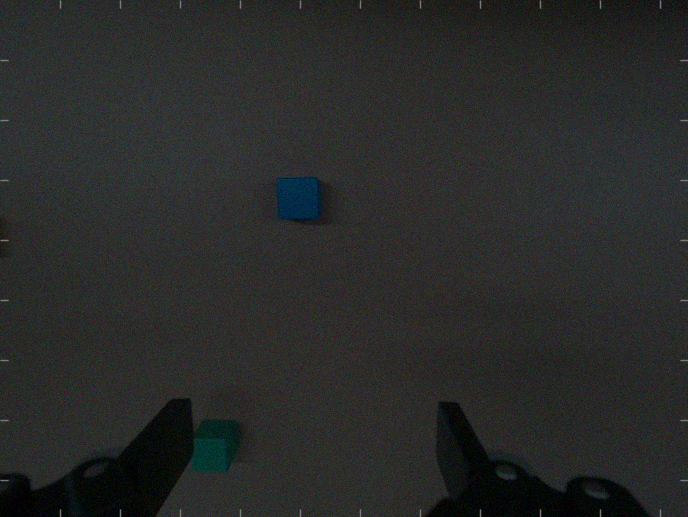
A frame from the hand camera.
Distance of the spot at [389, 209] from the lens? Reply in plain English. From where the picture was taken, the spot at [389, 209] is about 21 in away.
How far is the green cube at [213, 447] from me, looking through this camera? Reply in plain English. The camera is separated from the green cube at [213, 447] by 21 in.
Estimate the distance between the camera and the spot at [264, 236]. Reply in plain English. The camera sees the spot at [264, 236] at a depth of 22 in.
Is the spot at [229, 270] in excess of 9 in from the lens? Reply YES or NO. YES
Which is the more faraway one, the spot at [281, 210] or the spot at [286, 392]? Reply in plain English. Out of the spot at [281, 210] and the spot at [286, 392], the one further from the camera is the spot at [286, 392].
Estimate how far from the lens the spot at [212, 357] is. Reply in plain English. The image puts the spot at [212, 357] at a depth of 23 in.
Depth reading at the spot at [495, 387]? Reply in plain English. As far as I can tell, the spot at [495, 387] is 23 in from the camera.
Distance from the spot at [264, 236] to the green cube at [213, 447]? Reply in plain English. Measured in 3D, the distance from the green cube at [213, 447] to the spot at [264, 236] is 11 in.
